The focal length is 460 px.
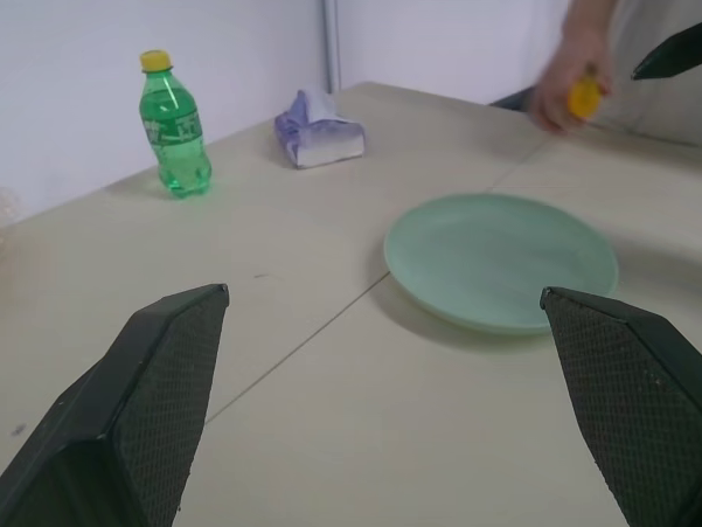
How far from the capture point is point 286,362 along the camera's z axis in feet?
1.111

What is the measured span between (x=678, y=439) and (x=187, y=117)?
534 mm

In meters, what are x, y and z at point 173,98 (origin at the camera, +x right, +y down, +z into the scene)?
(-0.194, -0.181, 0.500)

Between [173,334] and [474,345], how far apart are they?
296mm

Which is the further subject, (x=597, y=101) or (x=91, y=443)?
(x=597, y=101)

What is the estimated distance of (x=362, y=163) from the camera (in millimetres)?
610

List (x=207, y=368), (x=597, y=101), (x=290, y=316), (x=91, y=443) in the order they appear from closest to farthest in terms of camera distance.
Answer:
(x=91, y=443), (x=207, y=368), (x=290, y=316), (x=597, y=101)

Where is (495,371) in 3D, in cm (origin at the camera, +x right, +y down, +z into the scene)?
(10.0, 7.5, 32.0)

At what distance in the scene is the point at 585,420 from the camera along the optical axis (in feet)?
0.285

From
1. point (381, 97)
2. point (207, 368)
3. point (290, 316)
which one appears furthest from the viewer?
point (381, 97)

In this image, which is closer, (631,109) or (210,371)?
(210,371)

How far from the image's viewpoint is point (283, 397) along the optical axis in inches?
12.36

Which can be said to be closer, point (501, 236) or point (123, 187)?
point (501, 236)

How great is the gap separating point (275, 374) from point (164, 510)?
0.266m

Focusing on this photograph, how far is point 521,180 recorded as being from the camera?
54.5 cm

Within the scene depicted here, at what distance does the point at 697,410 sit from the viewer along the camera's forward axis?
61mm

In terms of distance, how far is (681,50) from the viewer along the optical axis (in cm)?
32.9

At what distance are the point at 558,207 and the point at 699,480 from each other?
470mm

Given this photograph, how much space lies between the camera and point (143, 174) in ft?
2.015

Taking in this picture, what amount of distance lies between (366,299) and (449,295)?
0.068 m

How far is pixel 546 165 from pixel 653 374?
0.561 meters

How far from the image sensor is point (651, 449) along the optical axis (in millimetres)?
68

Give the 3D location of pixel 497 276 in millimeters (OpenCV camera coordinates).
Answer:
(126, 11, 398)
